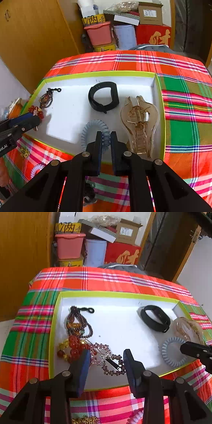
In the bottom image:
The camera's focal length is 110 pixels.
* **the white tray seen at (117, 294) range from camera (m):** 0.208
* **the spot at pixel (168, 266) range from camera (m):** 1.656
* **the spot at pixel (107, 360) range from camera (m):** 0.124
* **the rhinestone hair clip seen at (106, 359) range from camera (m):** 0.125
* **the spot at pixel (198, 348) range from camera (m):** 0.122
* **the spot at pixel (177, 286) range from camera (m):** 0.390
